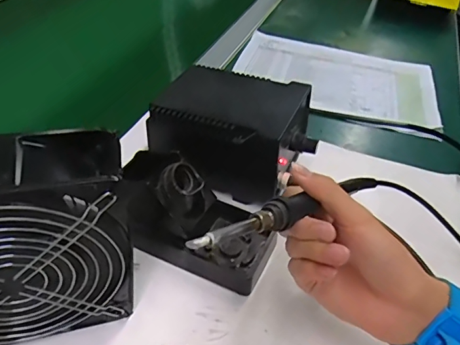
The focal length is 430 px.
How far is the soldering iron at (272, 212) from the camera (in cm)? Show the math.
Edges: (186, 247), (377, 183)
Real size across the view ≈ 14.3 cm
Apparent size = √((377 - 186)² + (247 - 183)²) = 201 px
Distance = focal length · real size / apparent size = 430 · 14.3 / 201 = 30.6 cm
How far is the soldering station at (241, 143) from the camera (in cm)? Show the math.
Edges: (147, 141), (316, 141)
Real size across the view ≈ 18.2 cm
Apparent size = 316 - 147 = 169 px
Distance = focal length · real size / apparent size = 430 · 18.2 / 169 = 46.3 cm
